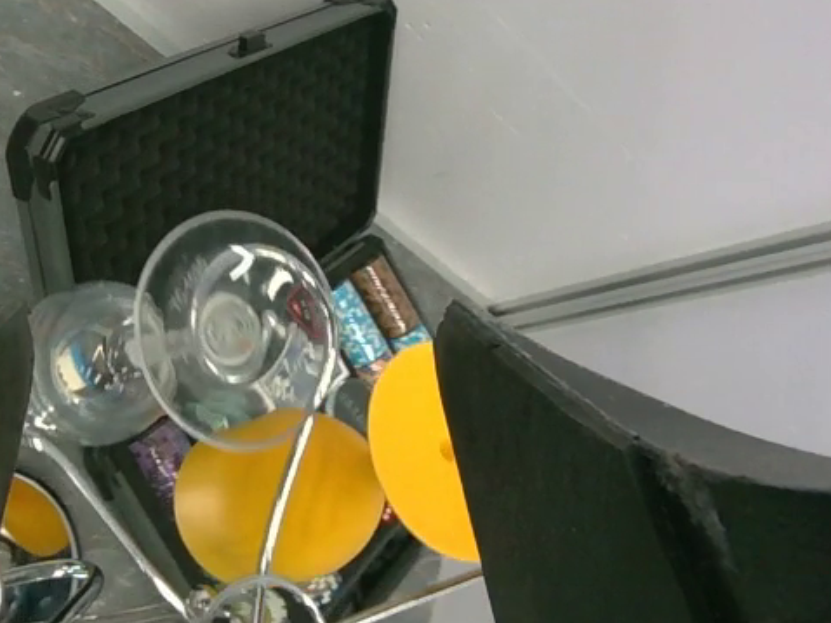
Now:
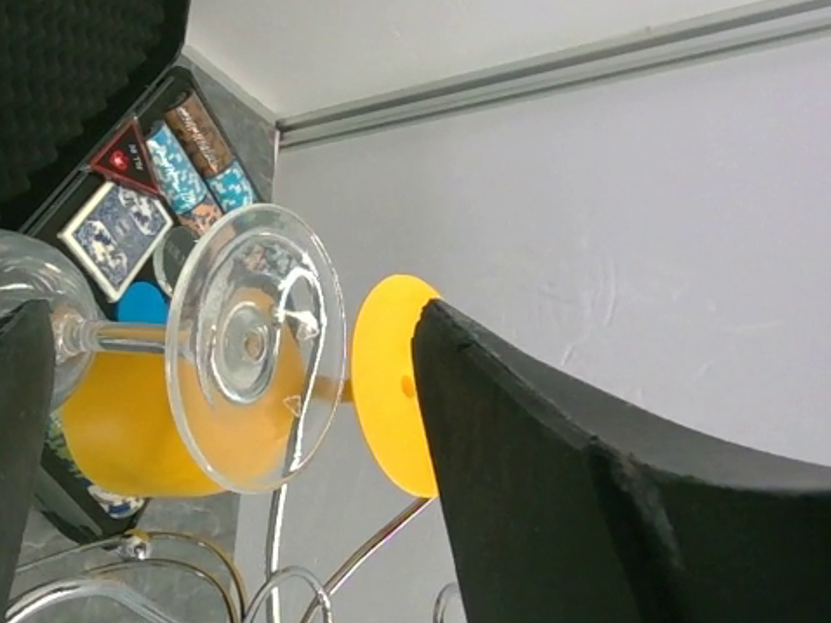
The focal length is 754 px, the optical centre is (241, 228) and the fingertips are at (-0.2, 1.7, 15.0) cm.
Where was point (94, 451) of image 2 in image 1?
[193, 521]
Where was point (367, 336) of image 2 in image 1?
[392, 393]
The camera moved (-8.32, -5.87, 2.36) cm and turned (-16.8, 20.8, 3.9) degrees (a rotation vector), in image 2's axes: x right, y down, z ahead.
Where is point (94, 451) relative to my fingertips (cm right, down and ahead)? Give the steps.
Match in image 1: (193, 521)
Lens distortion: small
With the camera's turn undone = (193, 521) rotated by (16.8, -20.8, -3.9) degrees = (-75, 311)
Disparity in x = -75 - 94 = -169 px
Pixels from centre = -75 - 241 = -316 px
Depth = (focal length * move right - pixels from centre * move ahead) / disparity = (754 * (-8.32) - (-316) * 2.36) / (-169) = (-6273.28 - (-745.76)) / (-169) = -5527.52 / (-169) = 32.7 cm
Right of the camera = (x - centre x) * depth / focal length = (94 - 241) * 32.7 / 754 = -6.4 cm
Down from the camera = (y - centre y) * depth / focal length = (451 - 228) * 32.7 / 754 = 9.7 cm
Offset = (right, down, depth) - fingertips = (-6.4, 9.7, 32.7) - (-0.2, 1.7, 15.0) = (-6.2, 8.0, 17.7) cm
Would the fingertips close on that exact spot? no
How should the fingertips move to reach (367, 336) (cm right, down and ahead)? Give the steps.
Match in image 1: (392, 393)
Lens distortion: small
With the camera's turn undone = (392, 393) rotated by (16.8, -20.8, -3.9) degrees = (116, 166)
Disparity in x = 116 - 367 = -251 px
Pixels from centre = 116 - 241 = -125 px
Depth = (focal length * move right - pixels from centre * move ahead) / disparity = (754 * (-8.32) - (-125) * 2.36) / (-251) = (-6273.28 - (-295)) / (-251) = -5978.28 / (-251) = 23.8 cm
Right of the camera = (x - centre x) * depth / focal length = (367 - 241) * 23.8 / 754 = 4.0 cm
Down from the camera = (y - centre y) * depth / focal length = (336 - 228) * 23.8 / 754 = 3.4 cm
Offset = (right, down, depth) - fingertips = (4.0, 3.4, 23.8) - (-0.2, 1.7, 15.0) = (4.2, 1.7, 8.8) cm
Would the fingertips close on that exact spot? no
